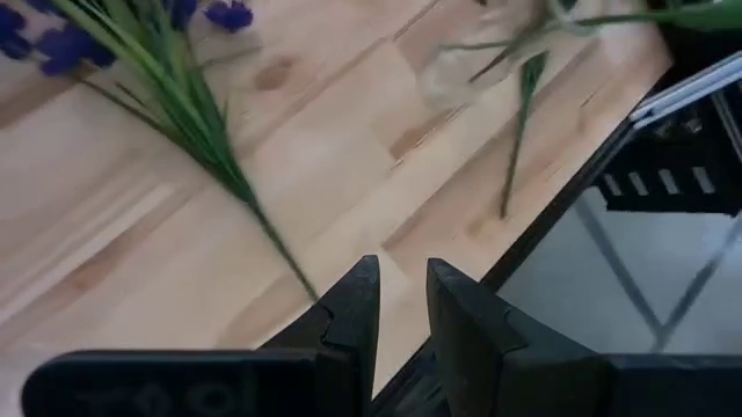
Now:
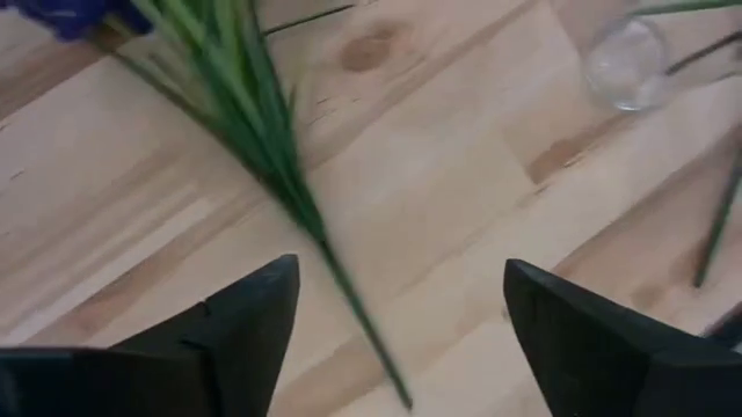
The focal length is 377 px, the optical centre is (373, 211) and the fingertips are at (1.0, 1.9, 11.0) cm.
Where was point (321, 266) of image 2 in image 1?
[256, 225]
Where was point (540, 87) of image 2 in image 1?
[392, 96]
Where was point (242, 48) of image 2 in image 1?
[189, 78]
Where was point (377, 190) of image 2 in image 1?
[289, 171]
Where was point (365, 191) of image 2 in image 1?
[281, 172]
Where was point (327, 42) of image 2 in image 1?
[245, 71]
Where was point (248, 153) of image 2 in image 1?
[196, 150]
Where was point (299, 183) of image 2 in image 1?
[236, 169]
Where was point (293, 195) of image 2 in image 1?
[233, 176]
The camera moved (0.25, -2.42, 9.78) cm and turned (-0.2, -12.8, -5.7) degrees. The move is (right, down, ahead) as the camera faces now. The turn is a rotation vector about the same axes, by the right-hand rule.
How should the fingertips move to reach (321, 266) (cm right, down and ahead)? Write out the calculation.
Match in image 1: (256, 225)
Lens distortion: small
With the camera's turn undone = (256, 225) rotated by (0.2, 12.8, 5.7) degrees = (343, 216)
Shift in y = 216 - 266 = -50 px
Pixels from centre = 216 - 211 = 5 px
Depth = (focal length * move down - pixels from centre * move ahead) / shift = (377 * (-2.42) - 5 * 9.78) / (-50) = (-912.34 - 48.9) / (-50) = -961.24 / (-50) = 19.2 cm
Right of the camera = (x - centre x) * depth / focal length = (321 - 373) * 19.2 / 377 = -2.6 cm
Down from the camera = (y - centre y) * depth / focal length = (266 - 211) * 19.2 / 377 = 2.8 cm
Offset = (right, down, depth) - fingertips = (-2.6, 2.8, 19.2) - (1.0, 1.9, 11.0) = (-3.6, 0.9, 8.2) cm
Between the fingers? no
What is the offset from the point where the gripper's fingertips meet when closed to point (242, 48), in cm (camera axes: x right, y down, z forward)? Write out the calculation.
Match in image 1: (189, 78)
Lens distortion: small
With the camera's turn undone = (189, 78) rotated by (0.2, 12.8, 5.7) degrees = (297, 74)
Shift in x = 297 - 242 = 55 px
Pixels from centre = 297 - 373 = -76 px
Depth = (focal length * move right - pixels from centre * move ahead) / shift = (377 * 0.25 - (-76) * 9.78) / 55 = (94.25 - (-743.28)) / 55 = 837.53 / 55 = 15.2 cm
Right of the camera = (x - centre x) * depth / focal length = (242 - 373) * 15.2 / 377 = -5.3 cm
Down from the camera = (y - centre y) * depth / focal length = (48 - 211) * 15.2 / 377 = -6.6 cm
Offset = (right, down, depth) - fingertips = (-5.3, -6.6, 15.2) - (1.0, 1.9, 11.0) = (-6.3, -8.5, 4.2) cm
Between the fingers? no
